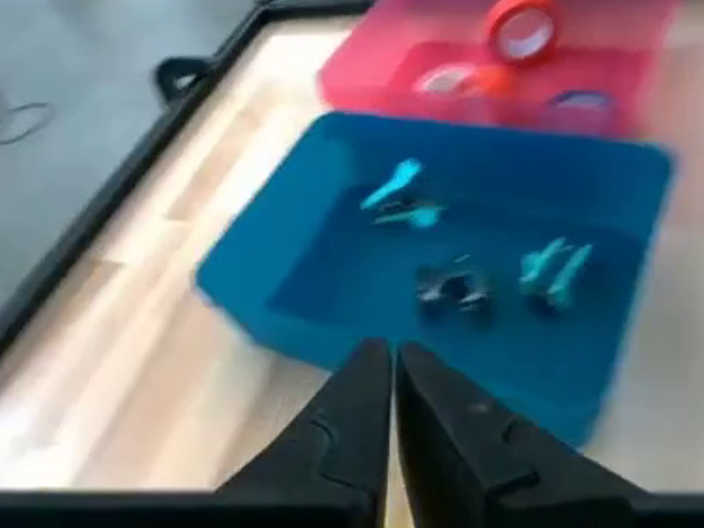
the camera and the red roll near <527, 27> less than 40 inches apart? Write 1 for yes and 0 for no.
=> 1
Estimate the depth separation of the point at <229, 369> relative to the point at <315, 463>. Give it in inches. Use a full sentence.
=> With the point at <315, 463> set to zero depth, the point at <229, 369> sits at 14.1 inches.
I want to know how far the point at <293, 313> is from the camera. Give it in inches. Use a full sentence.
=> The camera is separated from the point at <293, 313> by 17.2 inches.
